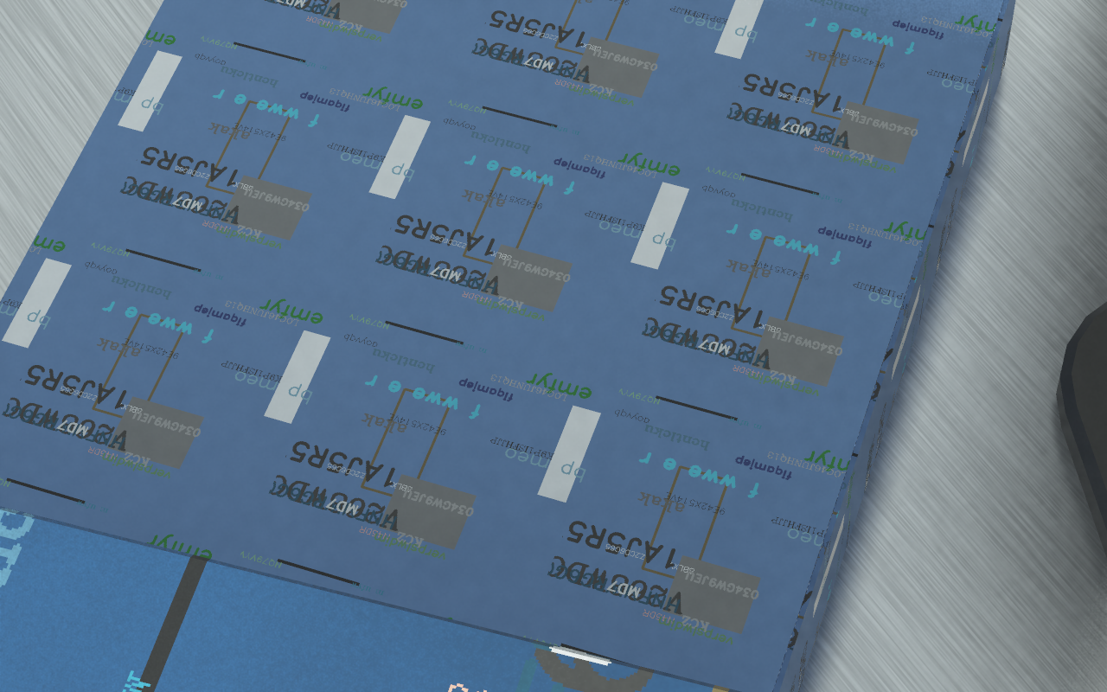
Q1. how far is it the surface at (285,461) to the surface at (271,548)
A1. 0.7 inches

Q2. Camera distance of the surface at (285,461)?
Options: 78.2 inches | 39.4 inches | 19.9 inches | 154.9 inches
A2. 19.9 inches

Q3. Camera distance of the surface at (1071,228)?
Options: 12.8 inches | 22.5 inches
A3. 22.5 inches

